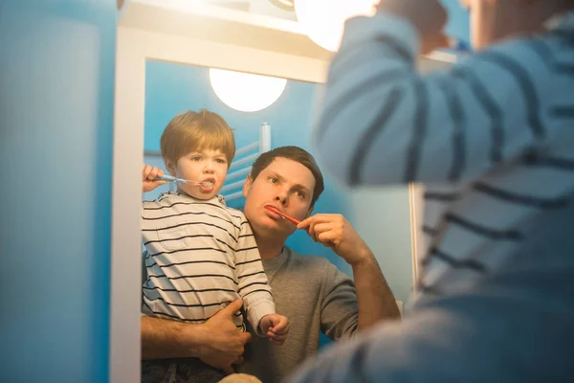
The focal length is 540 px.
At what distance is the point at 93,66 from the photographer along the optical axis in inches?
33.7

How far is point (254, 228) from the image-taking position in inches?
36.2

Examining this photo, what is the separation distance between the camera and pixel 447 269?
380mm

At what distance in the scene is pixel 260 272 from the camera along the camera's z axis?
0.89m

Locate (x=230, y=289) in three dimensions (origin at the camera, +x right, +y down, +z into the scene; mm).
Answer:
(-91, 156, 852)

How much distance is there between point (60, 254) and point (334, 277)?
453 millimetres

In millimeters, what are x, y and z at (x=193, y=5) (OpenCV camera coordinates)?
(-154, -308, 886)

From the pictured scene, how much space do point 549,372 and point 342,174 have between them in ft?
0.58

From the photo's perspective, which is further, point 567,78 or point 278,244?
point 278,244

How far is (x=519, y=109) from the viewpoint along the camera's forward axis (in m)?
0.34

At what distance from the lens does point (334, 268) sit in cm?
96

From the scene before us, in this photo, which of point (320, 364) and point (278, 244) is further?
point (278, 244)

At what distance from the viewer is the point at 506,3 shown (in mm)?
439

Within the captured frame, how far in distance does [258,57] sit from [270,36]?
4cm

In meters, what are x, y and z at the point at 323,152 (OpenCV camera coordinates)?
(0.03, -0.03, 0.39)

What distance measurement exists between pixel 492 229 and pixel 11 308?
2.25ft

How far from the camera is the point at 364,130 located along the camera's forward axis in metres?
0.36

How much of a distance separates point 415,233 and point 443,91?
2.48 ft

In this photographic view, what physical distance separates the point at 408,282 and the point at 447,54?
0.46 meters

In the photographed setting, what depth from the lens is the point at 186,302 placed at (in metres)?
0.81

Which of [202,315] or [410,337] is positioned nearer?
[410,337]
